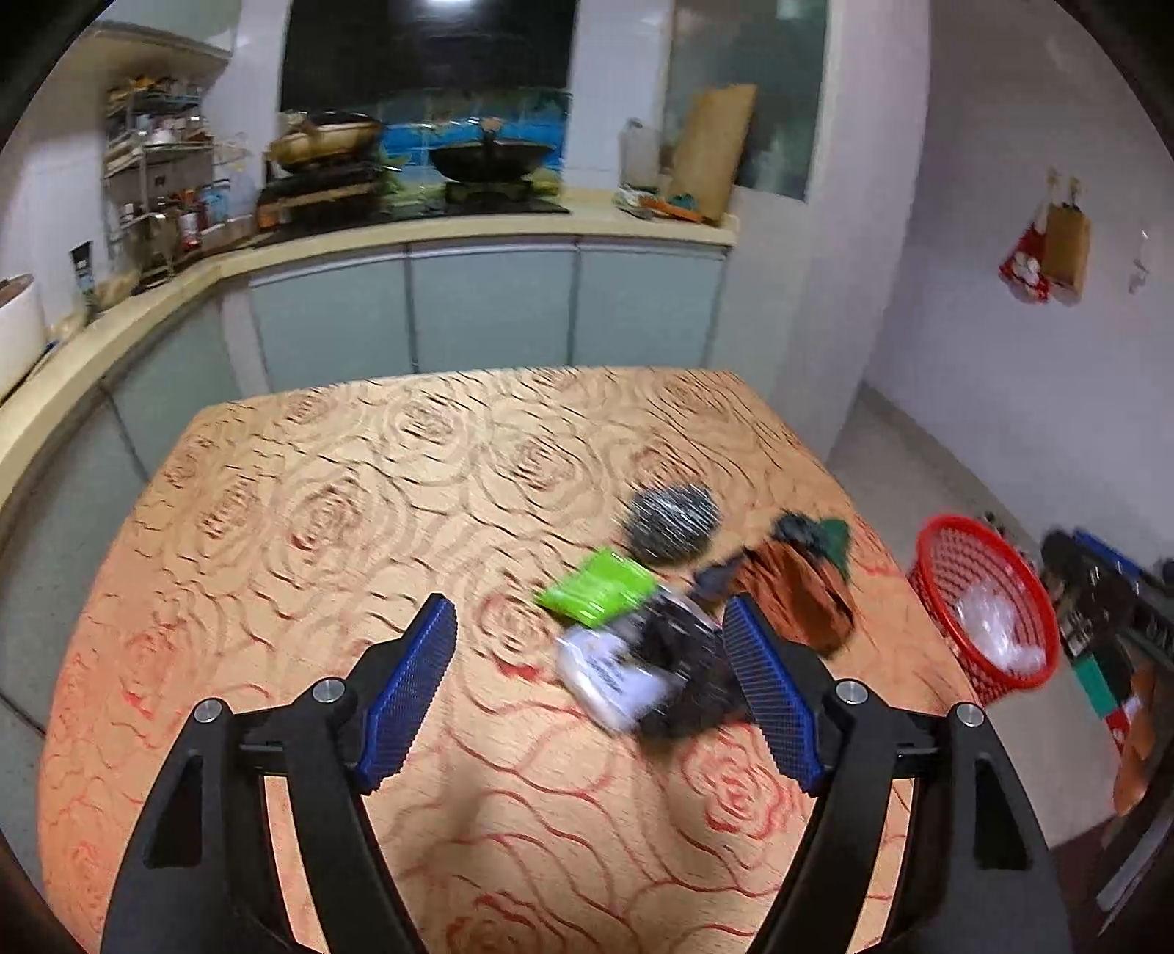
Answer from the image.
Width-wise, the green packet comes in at 0.049 m.
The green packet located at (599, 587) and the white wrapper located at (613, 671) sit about 0.046 m from each other.
